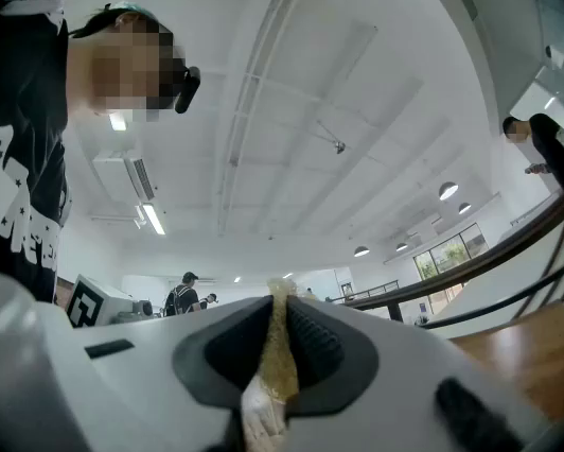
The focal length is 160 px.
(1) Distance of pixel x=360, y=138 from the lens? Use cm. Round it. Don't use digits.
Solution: two hundred eighty-seven centimetres
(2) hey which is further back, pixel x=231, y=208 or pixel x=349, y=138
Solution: pixel x=231, y=208
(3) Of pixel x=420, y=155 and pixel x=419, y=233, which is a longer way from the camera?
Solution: pixel x=419, y=233
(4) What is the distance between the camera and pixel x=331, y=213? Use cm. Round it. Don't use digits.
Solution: five hundred seven centimetres
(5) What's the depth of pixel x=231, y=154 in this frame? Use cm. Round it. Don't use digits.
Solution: two hundred fifty-two centimetres
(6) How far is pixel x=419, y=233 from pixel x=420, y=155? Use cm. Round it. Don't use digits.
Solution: three hundred fifty centimetres
